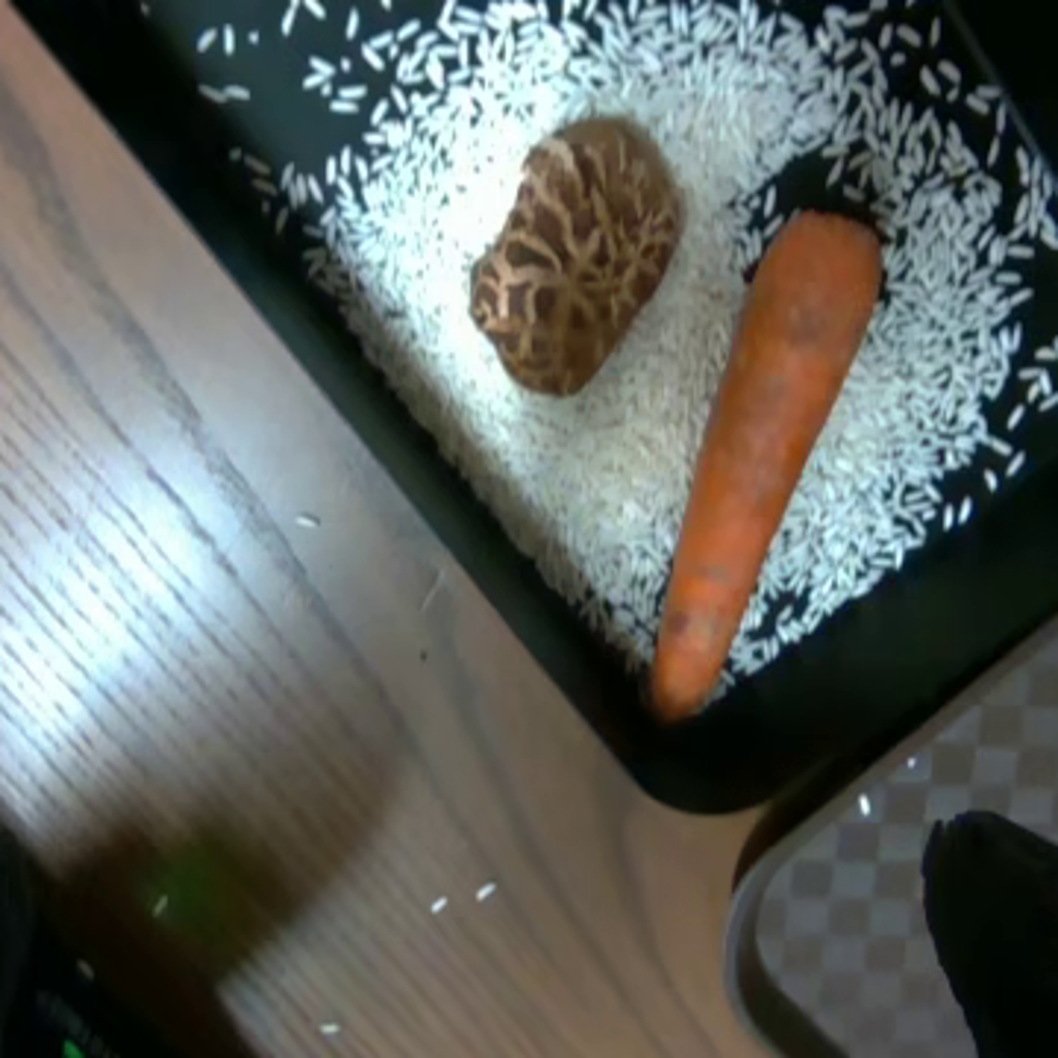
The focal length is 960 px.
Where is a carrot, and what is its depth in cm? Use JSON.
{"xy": [821, 274], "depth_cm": 22.0}
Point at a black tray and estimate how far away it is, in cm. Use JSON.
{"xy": [809, 718], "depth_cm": 26.2}
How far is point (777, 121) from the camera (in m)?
0.238
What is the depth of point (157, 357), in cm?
25.0
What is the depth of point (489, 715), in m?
0.275
